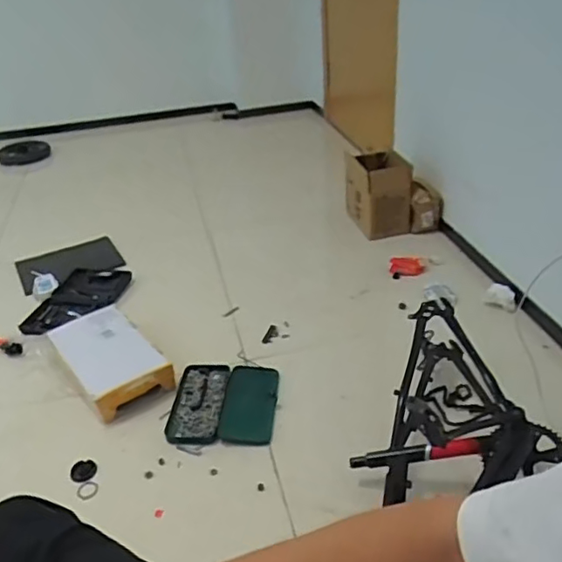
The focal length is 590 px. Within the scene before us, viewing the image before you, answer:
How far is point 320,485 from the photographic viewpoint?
1217mm

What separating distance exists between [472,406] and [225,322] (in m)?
0.720

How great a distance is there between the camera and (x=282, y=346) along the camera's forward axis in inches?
62.15

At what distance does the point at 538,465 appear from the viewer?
44.17 inches

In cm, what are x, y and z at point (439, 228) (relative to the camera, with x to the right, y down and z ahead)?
(53.8, -17.9, 201.1)

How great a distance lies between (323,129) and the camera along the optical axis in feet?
9.038

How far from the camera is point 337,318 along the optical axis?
1.631m

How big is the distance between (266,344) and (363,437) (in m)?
0.424

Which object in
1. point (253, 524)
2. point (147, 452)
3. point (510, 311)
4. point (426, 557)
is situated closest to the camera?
point (426, 557)

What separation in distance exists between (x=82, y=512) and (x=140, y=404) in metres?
0.284

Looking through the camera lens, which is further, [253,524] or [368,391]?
[368,391]

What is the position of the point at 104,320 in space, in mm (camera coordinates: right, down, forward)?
(-473, 106, 1586)

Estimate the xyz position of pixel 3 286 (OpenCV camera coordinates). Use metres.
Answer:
(-0.878, 0.018, 1.876)

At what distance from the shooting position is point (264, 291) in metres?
1.761

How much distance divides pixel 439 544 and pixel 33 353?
1416 mm

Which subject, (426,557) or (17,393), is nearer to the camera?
(426,557)

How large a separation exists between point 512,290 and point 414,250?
0.353 metres

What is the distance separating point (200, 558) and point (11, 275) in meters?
1.187

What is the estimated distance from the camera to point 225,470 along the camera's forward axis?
124.8 cm

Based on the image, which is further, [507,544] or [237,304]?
[237,304]

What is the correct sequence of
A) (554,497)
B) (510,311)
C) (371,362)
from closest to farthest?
(554,497) < (371,362) < (510,311)

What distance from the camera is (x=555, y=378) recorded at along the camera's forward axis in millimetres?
1523

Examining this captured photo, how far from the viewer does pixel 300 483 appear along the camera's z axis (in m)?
1.225
